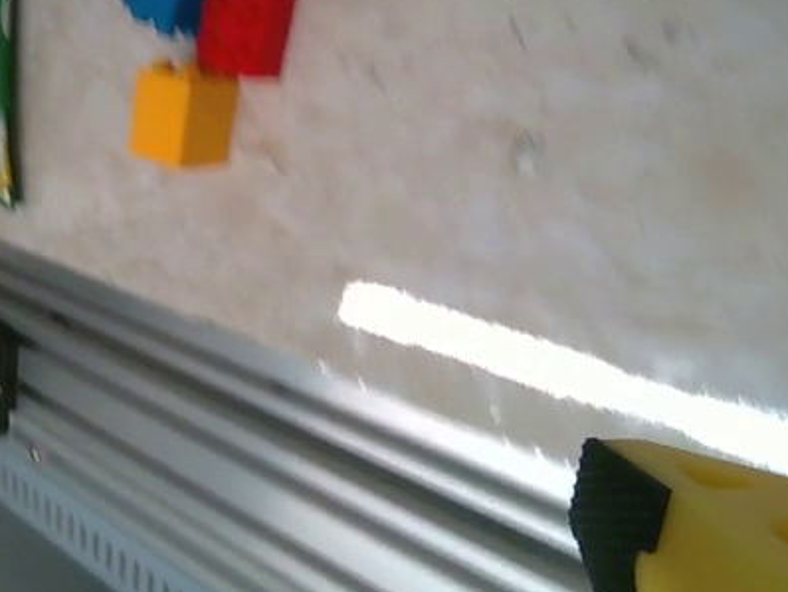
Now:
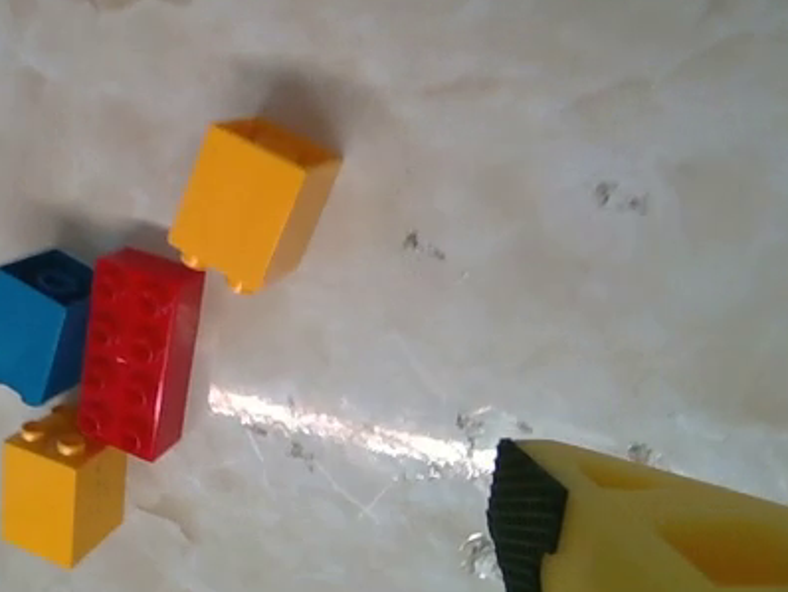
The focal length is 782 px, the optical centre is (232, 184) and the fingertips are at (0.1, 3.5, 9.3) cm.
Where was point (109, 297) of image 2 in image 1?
out of view
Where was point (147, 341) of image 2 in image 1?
out of view
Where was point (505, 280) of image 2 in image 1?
out of view
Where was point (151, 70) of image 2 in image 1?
out of view
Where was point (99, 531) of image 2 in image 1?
[206, 153]
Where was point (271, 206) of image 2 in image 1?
out of view
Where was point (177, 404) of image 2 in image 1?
[278, 40]
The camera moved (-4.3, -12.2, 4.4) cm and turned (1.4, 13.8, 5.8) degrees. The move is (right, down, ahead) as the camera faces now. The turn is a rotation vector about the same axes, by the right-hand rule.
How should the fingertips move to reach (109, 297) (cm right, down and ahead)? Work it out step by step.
Same point in image 1: out of view, so can't triangulate
Depth ~ 25.3 cm
Right of the camera = (x - centre x) * depth / focal length = (109 - 232) * 25.3 / 782 = -4.0 cm
Down from the camera = (y - centre y) * depth / focal length = (297 - 184) * 25.3 / 782 = 3.7 cm
From the fingertips = (right, down, depth) - fingertips = (-4.0, 3.7, 25.3) - (0.1, 3.5, 9.3) = (-4.1, 0.2, 16.0) cm
Between the fingers? no
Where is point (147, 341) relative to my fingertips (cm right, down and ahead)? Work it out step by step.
Same point in image 1: out of view, so can't triangulate
Depth ~ 24.9 cm
Right of the camera = (x - centre x) * depth / focal length = (147 - 232) * 24.9 / 782 = -2.7 cm
Down from the camera = (y - centre y) * depth / focal length = (341 - 184) * 24.9 / 782 = 5.0 cm
From the fingertips = (right, down, depth) - fingertips = (-2.7, 5.0, 24.9) - (0.1, 3.5, 9.3) = (-2.8, 1.5, 15.6) cm
Between the fingers? no
